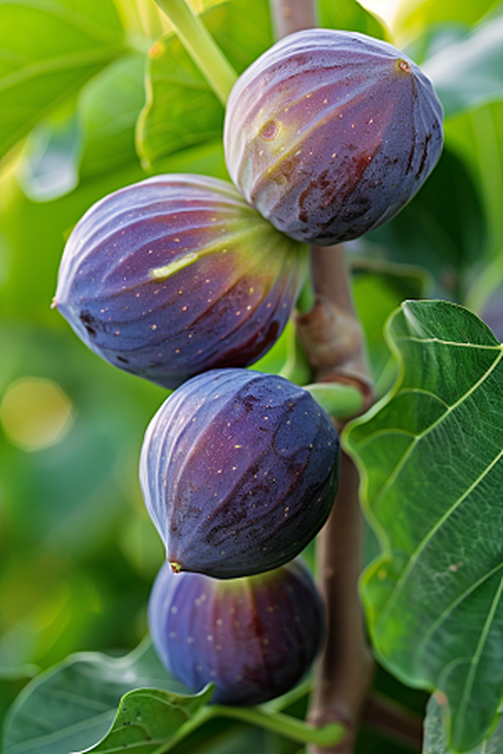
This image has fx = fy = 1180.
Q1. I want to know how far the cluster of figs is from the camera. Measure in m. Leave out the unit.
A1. 0.276

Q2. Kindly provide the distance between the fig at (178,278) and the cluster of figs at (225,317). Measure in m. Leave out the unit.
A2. 0.014

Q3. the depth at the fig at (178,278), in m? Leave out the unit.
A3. 0.272

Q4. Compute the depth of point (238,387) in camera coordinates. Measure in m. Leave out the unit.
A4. 0.265

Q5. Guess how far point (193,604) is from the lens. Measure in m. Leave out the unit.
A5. 0.297

